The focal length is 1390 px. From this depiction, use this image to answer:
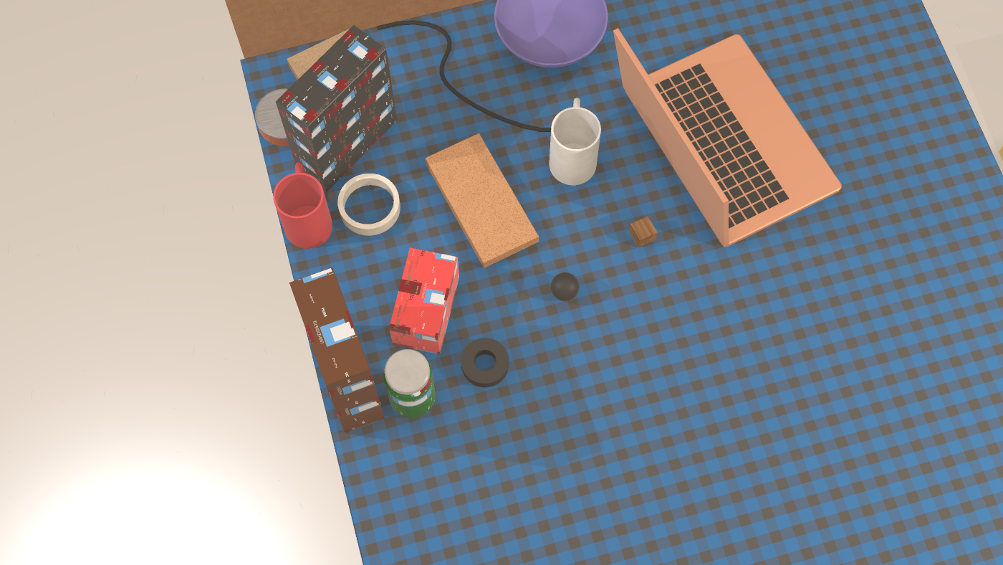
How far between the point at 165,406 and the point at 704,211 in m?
1.376

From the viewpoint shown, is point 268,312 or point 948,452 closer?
point 948,452

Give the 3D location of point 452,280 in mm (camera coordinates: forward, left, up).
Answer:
(1973, 70, 3)

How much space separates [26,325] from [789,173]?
5.665 feet

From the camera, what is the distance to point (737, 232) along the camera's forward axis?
2060mm

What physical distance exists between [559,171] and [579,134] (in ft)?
0.223

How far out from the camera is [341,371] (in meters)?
1.762

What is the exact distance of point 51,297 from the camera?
9.873ft

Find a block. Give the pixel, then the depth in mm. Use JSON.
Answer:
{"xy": [642, 231], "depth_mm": 2042}

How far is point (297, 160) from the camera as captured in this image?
2077mm

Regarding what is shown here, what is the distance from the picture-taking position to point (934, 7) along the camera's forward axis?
3.274m

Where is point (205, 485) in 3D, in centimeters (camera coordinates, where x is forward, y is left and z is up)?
(285.3, 60.9, -41.6)

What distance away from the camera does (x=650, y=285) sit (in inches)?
80.41

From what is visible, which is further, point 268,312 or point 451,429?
point 268,312

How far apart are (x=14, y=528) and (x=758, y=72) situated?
5.732ft

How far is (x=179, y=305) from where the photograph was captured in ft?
9.846

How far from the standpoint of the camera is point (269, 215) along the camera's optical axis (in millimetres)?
3080

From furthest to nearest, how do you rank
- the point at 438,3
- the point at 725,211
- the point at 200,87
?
the point at 200,87
the point at 438,3
the point at 725,211
